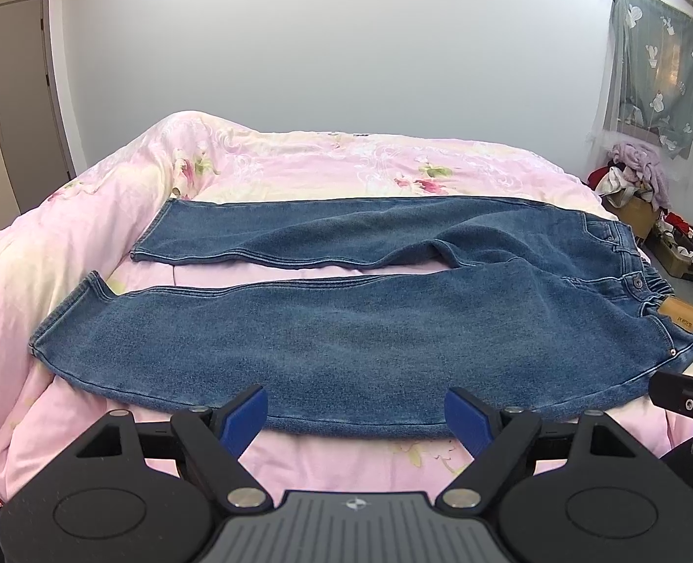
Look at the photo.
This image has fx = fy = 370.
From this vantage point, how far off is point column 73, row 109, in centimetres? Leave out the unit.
200.2

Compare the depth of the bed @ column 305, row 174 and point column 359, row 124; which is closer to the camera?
bed @ column 305, row 174

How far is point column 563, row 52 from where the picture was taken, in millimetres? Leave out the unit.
1455

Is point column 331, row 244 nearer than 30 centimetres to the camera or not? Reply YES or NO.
NO

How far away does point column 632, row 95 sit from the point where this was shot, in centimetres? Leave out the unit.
146.2

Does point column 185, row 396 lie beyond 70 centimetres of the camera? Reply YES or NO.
NO

